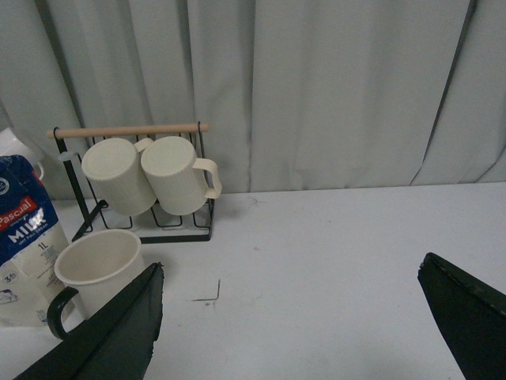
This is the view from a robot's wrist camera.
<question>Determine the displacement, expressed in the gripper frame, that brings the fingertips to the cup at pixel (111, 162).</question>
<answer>Left 7.9 inches, down 4.2 inches, forward 12.2 inches</answer>
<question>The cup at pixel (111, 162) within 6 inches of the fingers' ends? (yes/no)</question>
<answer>No</answer>
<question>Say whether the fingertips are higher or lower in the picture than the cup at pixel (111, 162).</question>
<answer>Lower</answer>
